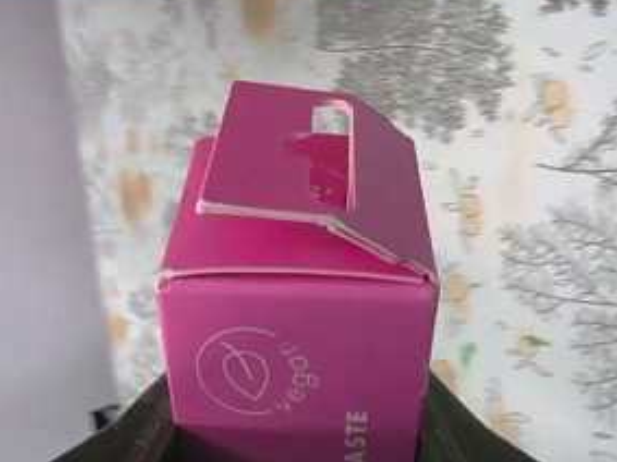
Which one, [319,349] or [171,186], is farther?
[171,186]

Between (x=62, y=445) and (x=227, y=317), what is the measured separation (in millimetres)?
820

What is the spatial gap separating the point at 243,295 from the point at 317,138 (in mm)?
36

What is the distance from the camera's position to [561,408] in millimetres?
307

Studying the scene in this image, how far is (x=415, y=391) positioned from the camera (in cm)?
10.4

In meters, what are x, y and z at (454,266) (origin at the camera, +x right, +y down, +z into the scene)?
(0.059, 0.015, 0.347)

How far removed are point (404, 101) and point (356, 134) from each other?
0.240m

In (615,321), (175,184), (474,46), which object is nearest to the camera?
(615,321)

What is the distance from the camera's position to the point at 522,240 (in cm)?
31.2

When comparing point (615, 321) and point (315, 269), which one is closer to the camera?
point (315, 269)

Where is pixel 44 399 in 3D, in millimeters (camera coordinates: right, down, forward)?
(-261, 168, 843)

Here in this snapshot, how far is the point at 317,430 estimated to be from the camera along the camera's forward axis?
10.9 centimetres

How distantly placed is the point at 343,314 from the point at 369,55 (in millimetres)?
290

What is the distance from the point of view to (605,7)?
0.868ft

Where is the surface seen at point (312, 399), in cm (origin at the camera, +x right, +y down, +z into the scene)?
(0.1, 2.1, 10.6)

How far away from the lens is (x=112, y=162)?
0.711 metres

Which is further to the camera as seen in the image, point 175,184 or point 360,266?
point 175,184

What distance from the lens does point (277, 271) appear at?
98 mm

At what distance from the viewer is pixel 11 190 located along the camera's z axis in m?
0.812

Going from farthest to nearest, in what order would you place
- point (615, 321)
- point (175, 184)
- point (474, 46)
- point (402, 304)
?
point (175, 184) → point (474, 46) → point (615, 321) → point (402, 304)

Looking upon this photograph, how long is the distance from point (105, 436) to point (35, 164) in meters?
0.761

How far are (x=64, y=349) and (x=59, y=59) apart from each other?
283 mm

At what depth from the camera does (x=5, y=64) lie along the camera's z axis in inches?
31.49
